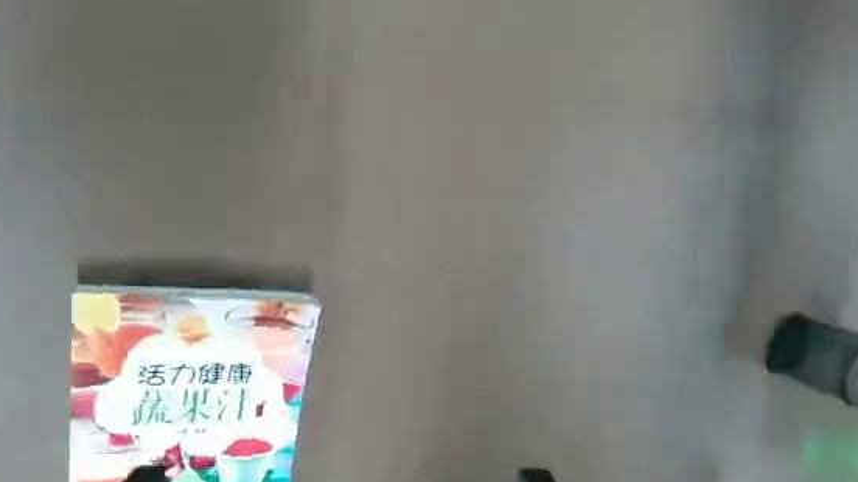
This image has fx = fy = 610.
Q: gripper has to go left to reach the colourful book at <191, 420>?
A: yes
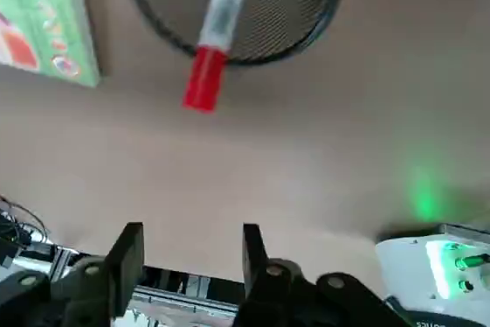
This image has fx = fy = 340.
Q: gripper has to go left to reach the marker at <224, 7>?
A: no
